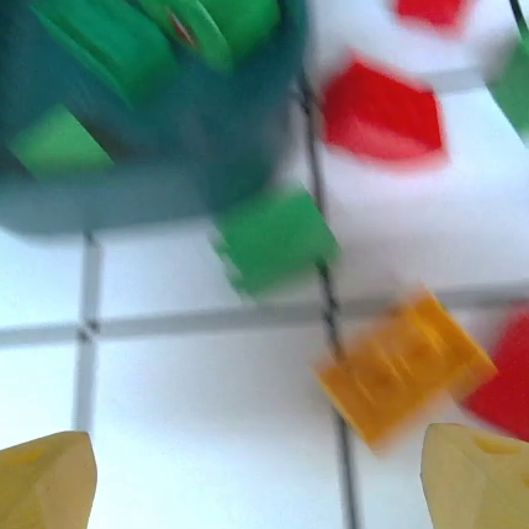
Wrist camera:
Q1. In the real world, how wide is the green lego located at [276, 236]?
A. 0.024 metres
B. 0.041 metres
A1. B. 0.041 metres

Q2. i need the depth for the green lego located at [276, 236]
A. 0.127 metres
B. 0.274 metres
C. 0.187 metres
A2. C. 0.187 metres

